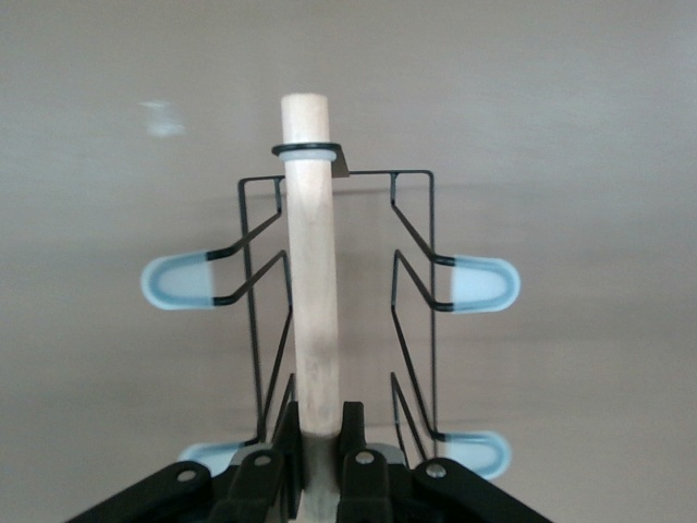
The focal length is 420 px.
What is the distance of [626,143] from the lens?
1.240 feet

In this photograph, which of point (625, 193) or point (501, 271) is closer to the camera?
point (501, 271)

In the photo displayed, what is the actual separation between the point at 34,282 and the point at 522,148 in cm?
48.6

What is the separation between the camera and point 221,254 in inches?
6.13

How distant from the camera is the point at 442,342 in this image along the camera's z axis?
0.42m

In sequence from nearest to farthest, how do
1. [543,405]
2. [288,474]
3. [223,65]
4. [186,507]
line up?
[186,507] → [288,474] → [223,65] → [543,405]

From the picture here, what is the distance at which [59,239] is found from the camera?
405mm

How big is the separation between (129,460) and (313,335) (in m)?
0.44

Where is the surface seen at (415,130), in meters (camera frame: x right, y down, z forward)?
(0.057, -0.123, 0.380)

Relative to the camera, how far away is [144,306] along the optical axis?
0.42 m

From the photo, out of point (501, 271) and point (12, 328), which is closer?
point (501, 271)

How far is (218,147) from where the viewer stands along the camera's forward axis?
386mm

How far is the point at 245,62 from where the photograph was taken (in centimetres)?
37.1

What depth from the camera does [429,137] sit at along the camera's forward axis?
1.250ft

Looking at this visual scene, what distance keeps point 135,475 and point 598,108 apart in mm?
589

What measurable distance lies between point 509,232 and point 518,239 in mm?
11

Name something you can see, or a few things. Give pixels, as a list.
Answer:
- black cup holder [284, 286]

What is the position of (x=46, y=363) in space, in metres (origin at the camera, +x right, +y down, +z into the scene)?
(-0.314, 0.100, 0.430)
